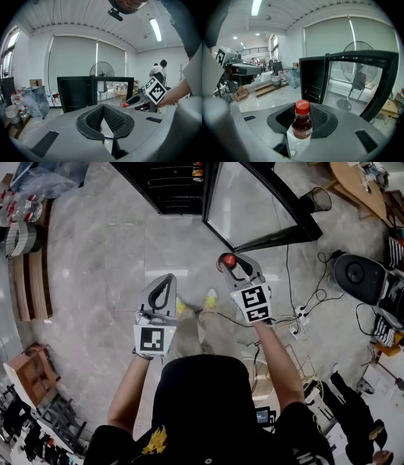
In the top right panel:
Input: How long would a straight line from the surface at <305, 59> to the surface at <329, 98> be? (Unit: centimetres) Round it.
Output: 48 centimetres
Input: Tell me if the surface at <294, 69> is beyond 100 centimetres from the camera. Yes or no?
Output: yes
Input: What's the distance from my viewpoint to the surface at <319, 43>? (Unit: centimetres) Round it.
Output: 140 centimetres
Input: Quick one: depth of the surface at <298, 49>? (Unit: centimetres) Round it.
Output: 185 centimetres
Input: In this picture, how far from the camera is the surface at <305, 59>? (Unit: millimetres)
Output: 523 millimetres
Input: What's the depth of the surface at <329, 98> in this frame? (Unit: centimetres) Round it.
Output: 38 centimetres
